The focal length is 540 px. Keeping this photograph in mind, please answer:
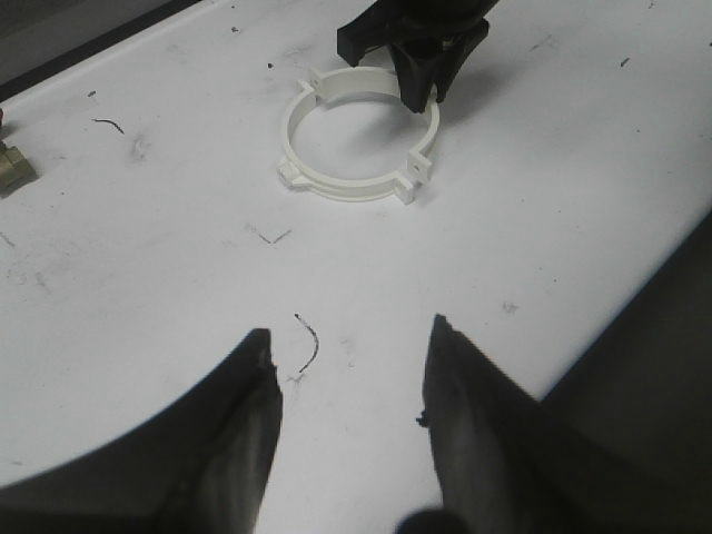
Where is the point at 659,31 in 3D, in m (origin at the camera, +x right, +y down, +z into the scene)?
(0.292, -0.204, 0.531)

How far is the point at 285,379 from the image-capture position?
35.3 cm

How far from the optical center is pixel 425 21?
35.5 centimetres

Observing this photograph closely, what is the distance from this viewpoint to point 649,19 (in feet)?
1.777

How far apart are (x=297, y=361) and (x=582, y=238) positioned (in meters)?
0.227

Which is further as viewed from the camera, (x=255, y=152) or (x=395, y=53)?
(x=255, y=152)

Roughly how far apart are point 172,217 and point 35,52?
22.0cm

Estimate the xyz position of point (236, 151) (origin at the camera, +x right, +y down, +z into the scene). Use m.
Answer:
(-0.101, -0.076, 0.456)

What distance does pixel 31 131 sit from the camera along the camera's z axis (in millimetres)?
469

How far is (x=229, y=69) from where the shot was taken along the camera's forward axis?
0.509 meters

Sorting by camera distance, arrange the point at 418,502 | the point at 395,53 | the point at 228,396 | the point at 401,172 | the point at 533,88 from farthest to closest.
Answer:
the point at 533,88 > the point at 401,172 > the point at 395,53 > the point at 418,502 > the point at 228,396

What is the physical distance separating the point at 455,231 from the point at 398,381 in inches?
4.88

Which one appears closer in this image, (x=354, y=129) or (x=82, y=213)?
(x=82, y=213)

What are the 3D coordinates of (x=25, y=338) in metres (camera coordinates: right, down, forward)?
(-0.223, 0.065, 0.371)

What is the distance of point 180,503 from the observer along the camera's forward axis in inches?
2.56

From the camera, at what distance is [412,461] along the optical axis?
0.326m

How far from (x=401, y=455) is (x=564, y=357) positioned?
0.125m

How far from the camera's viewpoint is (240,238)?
1.348 ft

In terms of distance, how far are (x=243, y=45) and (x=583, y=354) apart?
0.404m

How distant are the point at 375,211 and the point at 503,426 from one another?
1.134 feet

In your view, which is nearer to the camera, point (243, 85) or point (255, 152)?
point (255, 152)

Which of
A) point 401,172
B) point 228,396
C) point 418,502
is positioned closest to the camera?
point 228,396

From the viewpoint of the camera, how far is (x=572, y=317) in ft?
1.227
